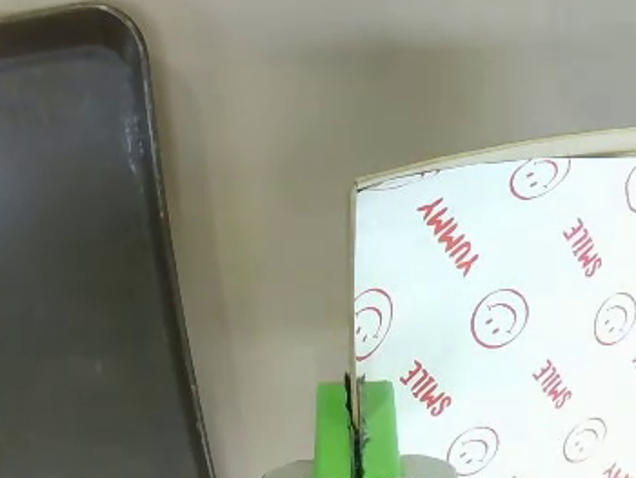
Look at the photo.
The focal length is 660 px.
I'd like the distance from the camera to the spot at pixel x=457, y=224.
Roughly 0.151m from the viewpoint.

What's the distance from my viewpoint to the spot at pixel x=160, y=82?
I'd say 0.332m.

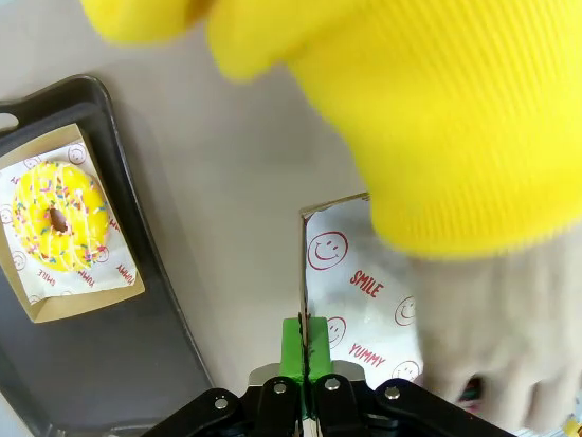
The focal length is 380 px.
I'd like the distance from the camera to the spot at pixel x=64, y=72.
Roughly 0.266m from the viewpoint.

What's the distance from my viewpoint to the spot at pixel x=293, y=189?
I'd say 0.311m.

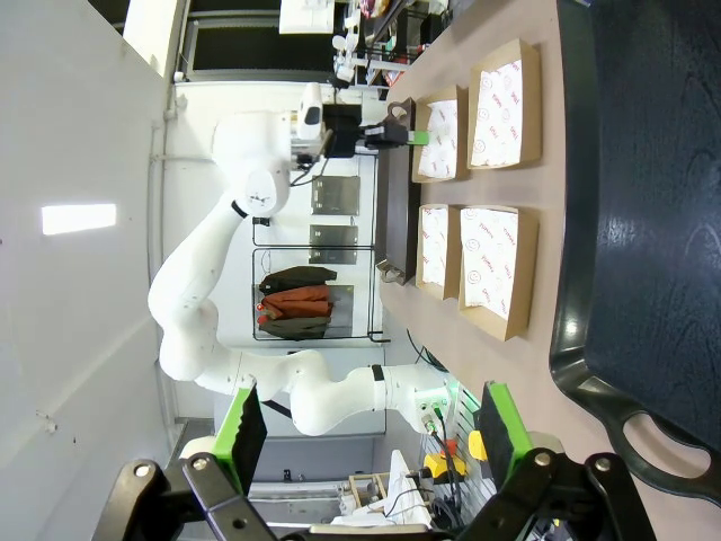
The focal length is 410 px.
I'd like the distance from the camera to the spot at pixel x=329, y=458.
Roughly 4.643m from the viewpoint.

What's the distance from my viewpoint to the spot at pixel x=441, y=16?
I'd say 2.630m.

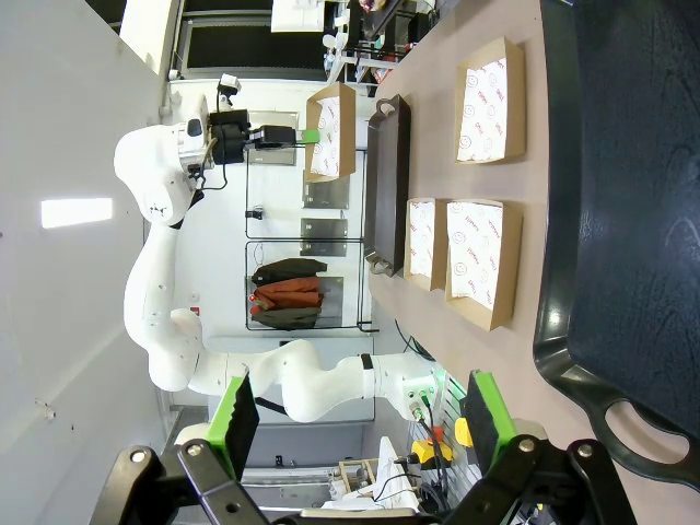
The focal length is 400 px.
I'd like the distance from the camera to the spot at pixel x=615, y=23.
Roughly 0.229m from the viewpoint.

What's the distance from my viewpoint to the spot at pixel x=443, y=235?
I'd say 0.601m.

